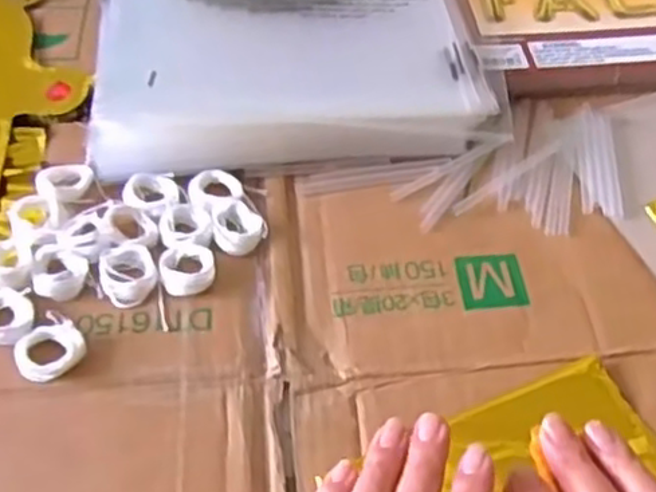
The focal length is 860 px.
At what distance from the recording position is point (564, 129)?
49.5 centimetres

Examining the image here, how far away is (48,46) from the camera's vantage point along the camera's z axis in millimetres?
555

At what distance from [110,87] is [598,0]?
0.32 meters

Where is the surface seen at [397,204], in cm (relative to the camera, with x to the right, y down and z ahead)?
(3.8, -2.3, 46.3)

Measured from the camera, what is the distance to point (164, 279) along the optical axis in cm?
43.1

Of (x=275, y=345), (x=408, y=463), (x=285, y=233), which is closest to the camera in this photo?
(x=408, y=463)

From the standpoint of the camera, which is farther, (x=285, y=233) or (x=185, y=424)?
(x=285, y=233)

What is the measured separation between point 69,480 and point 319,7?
1.031 feet

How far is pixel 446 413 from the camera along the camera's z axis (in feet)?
1.26

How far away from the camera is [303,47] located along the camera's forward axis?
0.50m

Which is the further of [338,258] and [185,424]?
[338,258]

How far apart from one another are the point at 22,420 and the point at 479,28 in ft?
1.12

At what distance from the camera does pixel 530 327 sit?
41.5 centimetres

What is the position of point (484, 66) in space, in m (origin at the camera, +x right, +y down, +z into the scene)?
(0.093, -0.107, 0.501)

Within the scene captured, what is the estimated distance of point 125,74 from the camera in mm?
491

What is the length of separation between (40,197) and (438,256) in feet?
0.69

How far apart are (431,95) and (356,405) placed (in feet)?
0.61

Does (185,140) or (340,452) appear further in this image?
(185,140)

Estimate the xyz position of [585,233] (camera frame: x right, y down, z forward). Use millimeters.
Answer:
(137, -6, 450)

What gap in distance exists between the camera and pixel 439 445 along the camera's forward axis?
1.185 feet

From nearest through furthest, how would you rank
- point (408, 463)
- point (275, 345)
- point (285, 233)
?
point (408, 463)
point (275, 345)
point (285, 233)

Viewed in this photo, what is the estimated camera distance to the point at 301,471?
375mm

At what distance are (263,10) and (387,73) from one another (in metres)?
0.10
